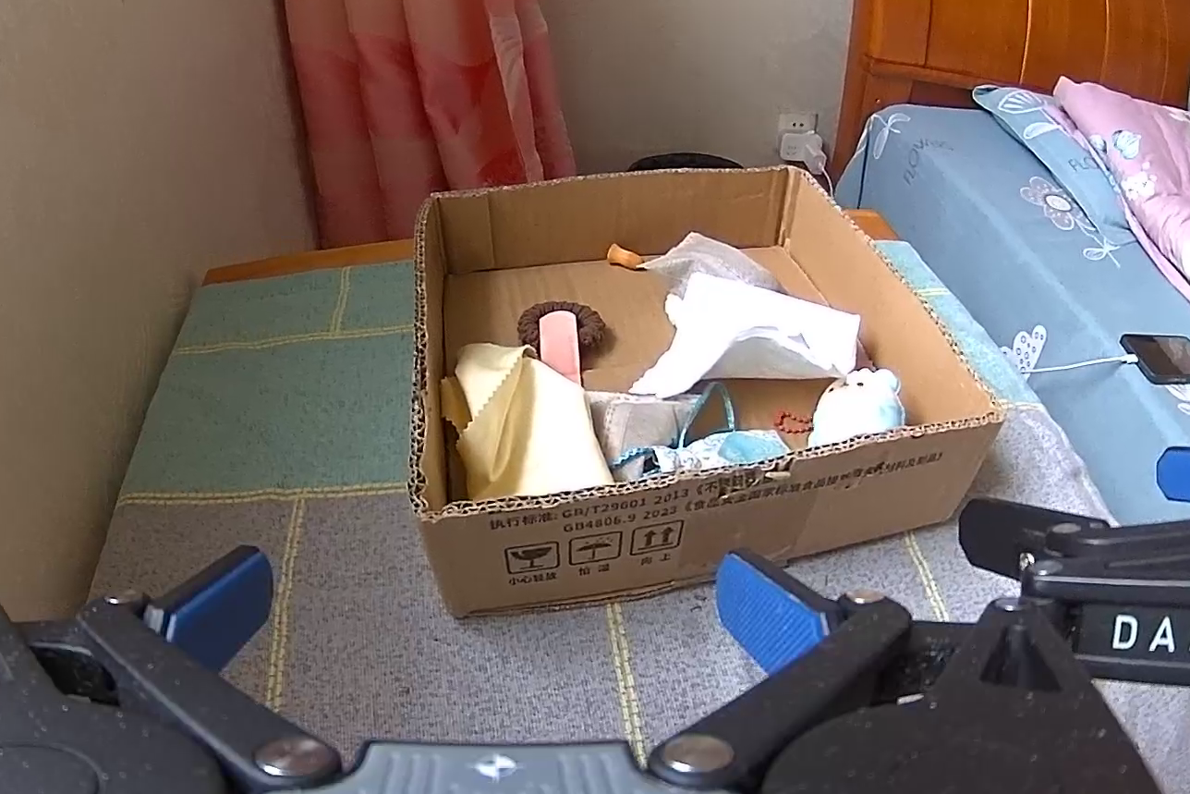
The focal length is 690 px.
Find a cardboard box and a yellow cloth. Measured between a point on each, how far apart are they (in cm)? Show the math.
Cardboard box: pixel (500, 251), depth ≈ 44.1 cm
Yellow cloth: pixel (520, 418), depth ≈ 31.5 cm
Gap in the image plane ≈ 10.3 cm
Depth gap = 44.1 - 31.5 = 12.6 cm
Total distance = sqrt(gap in the image plane^2 + depth gap^2) = sqrt(10.3^2 + 12.6^2) = 16.3 cm
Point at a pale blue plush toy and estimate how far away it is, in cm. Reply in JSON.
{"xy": [859, 406], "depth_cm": 27.7}
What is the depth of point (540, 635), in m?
0.28
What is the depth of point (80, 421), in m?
0.33
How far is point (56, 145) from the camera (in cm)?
31.1
